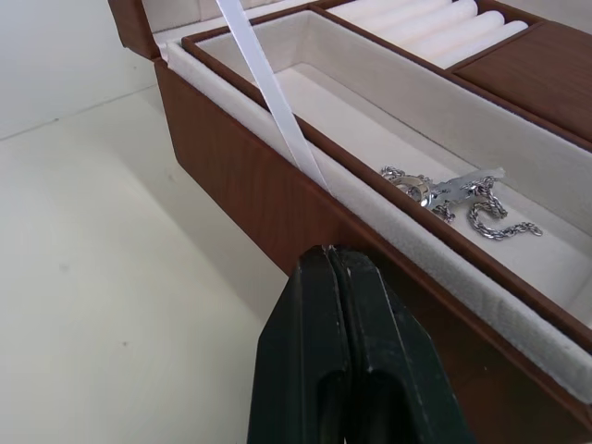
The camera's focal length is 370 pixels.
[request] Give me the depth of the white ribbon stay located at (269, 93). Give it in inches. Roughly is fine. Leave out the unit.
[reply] 4
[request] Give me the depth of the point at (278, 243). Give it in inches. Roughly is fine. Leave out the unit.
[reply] 5
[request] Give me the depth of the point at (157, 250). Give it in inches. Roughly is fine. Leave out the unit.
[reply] 6
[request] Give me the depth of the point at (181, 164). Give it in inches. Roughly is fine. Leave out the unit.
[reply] 7
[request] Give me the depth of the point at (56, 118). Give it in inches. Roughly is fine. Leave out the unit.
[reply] 8
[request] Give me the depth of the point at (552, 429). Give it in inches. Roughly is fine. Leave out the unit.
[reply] 3
